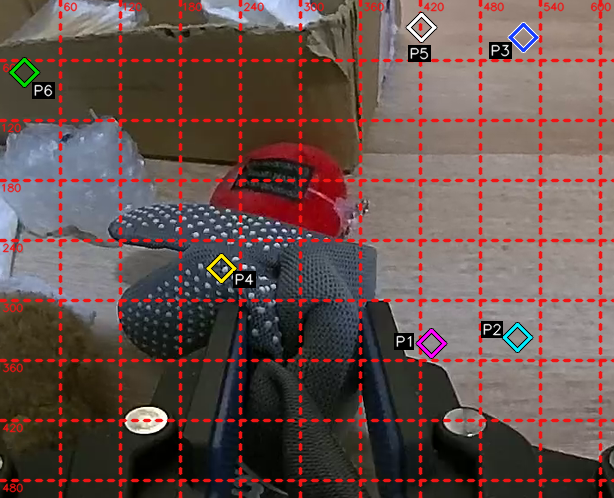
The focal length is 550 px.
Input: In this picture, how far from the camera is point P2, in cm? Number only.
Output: 15.6
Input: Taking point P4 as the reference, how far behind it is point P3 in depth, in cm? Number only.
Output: 12.1
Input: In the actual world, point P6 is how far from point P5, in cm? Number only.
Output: 19.9
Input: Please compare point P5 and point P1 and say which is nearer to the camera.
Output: point P1
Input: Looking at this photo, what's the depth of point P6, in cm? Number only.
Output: 20.2
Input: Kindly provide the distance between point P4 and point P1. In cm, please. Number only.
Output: 6.9
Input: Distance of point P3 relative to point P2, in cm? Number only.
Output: 17.1
